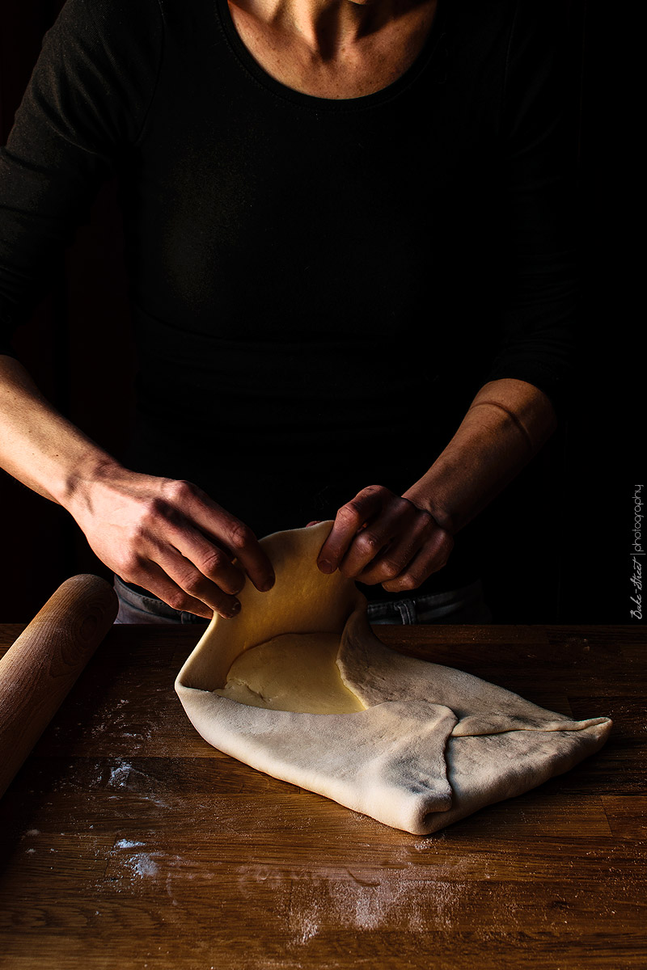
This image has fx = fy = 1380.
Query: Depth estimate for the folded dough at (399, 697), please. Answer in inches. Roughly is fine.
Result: approx. 44 inches
